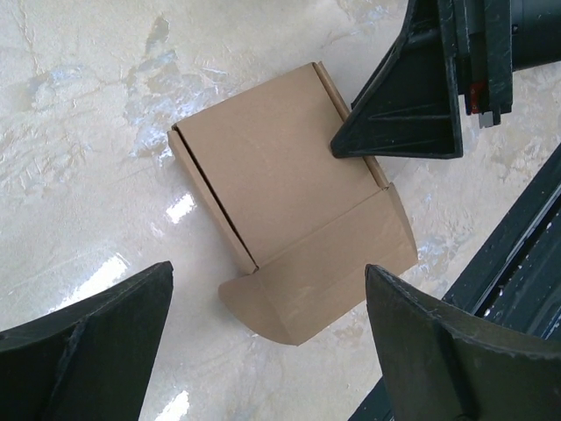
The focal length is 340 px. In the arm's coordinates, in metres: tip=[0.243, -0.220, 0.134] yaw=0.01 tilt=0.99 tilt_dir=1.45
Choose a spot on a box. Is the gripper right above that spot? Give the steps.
Box: at (302, 215)
Where the gripper would land: (251, 267)
Error right in the image ≈ 0.032 m
Error up in the image ≈ 0.033 m
Image right, in the arm's axes = (cos(yaw), sin(yaw)) = (cos(0.01), sin(0.01)) = (1.000, 0.010)
Image up, in the arm's axes = (-sin(yaw), cos(yaw)) = (-0.010, 1.000)
Move = error right · image right + error up · image up = 0.032 · (1.000, 0.010) + 0.033 · (-0.010, 1.000) = (0.032, 0.033) m
Target = tip + move = (0.243, -0.220) + (0.032, 0.033) = (0.275, -0.187) m
Length of the move = √(0.032² + 0.033²) = 0.046 m
Lined up (within 0.02 m)? 0.046 ≥ 0.02, so no
